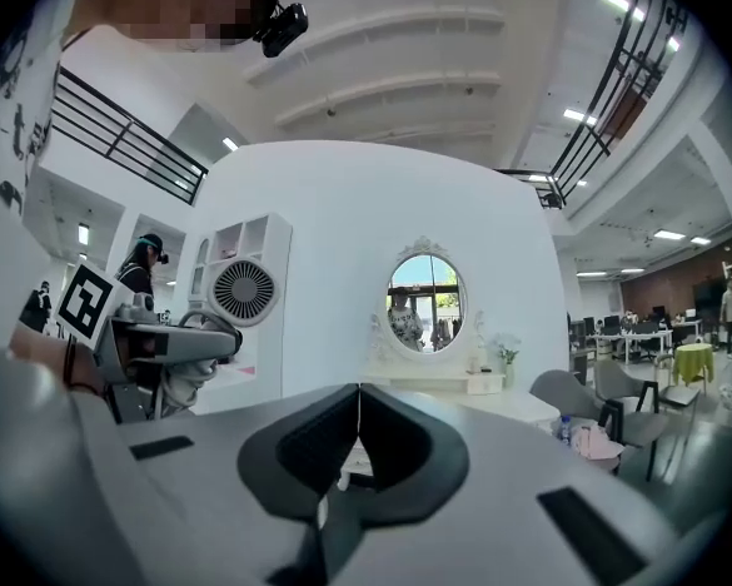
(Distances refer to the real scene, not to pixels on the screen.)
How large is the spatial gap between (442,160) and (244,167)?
8.272ft

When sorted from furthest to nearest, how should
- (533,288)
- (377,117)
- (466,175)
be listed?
(377,117) > (466,175) > (533,288)

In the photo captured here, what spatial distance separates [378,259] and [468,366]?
0.831m

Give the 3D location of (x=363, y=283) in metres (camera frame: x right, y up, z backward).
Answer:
(-0.016, 0.060, -1.217)

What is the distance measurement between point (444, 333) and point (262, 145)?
3179mm

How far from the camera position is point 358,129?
12.522 feet

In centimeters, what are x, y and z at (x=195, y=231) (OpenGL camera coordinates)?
(-251.8, 90.6, -211.8)

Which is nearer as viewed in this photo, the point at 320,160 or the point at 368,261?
the point at 368,261

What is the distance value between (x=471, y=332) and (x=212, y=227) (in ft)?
9.780

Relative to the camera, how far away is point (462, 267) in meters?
1.052

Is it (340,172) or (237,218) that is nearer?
(340,172)

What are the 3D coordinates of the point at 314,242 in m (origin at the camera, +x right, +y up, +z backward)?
(-0.397, 0.393, -1.400)

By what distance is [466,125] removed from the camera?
341.7 centimetres

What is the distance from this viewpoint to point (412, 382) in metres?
0.995

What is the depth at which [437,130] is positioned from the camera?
3682 millimetres

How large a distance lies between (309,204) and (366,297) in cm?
97.8

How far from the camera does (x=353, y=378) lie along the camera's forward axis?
3.706 ft

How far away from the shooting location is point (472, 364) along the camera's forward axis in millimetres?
926

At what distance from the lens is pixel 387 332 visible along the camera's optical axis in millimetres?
1097

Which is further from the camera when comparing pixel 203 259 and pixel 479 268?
pixel 203 259

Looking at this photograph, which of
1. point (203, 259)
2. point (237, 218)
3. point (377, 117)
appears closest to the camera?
point (203, 259)

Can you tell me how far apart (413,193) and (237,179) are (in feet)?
7.803

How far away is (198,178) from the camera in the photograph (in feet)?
8.054
